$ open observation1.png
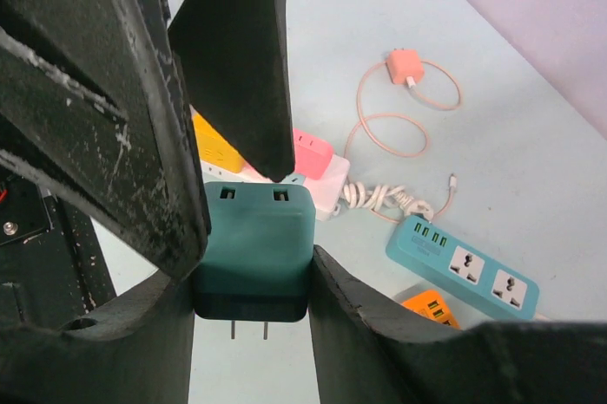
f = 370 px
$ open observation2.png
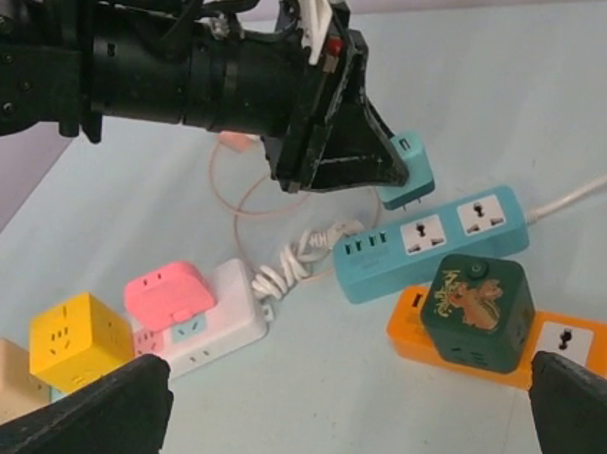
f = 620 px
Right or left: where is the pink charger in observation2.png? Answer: left
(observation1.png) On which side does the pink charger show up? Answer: right
